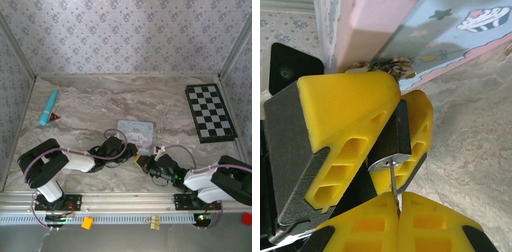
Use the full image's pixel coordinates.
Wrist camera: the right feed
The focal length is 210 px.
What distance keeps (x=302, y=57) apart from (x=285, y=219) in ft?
0.39

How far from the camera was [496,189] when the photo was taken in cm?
10.8

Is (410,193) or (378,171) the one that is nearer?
(410,193)

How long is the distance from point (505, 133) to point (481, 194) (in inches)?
1.73

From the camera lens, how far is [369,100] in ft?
0.26

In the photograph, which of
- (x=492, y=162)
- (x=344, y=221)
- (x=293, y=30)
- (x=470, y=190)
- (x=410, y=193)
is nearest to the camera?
(x=344, y=221)

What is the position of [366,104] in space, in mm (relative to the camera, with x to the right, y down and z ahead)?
(-7, -8, 78)

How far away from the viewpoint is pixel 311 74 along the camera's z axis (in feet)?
0.53

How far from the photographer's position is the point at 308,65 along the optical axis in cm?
16.0

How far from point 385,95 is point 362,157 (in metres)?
0.03

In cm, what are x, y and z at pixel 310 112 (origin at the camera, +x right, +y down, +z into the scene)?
(-2.7, -0.5, 7.4)

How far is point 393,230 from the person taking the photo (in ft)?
0.20

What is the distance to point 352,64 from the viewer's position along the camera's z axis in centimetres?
9.2

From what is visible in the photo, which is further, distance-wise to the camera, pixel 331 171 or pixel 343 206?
pixel 343 206

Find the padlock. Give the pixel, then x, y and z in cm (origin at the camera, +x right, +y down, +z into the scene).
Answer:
[396, 134], at (0.5, 0.4, 9.2)

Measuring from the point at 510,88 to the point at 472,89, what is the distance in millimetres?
25

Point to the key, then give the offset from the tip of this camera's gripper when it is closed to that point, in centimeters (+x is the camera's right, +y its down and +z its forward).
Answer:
(393, 181), offset (-0.2, -1.0, 0.3)

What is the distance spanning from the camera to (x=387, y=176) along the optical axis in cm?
11.4

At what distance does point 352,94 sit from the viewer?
3.14 inches
